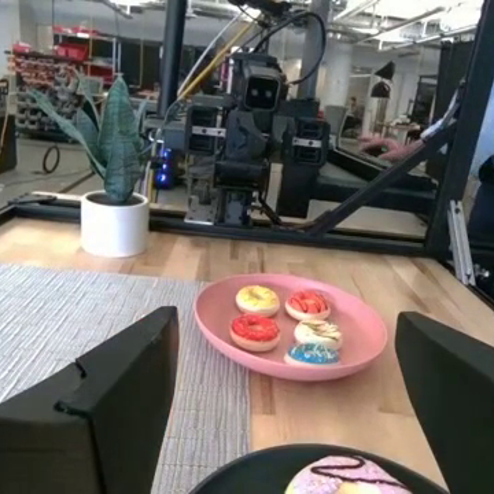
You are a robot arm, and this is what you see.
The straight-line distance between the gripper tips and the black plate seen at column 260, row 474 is 174 millimetres.
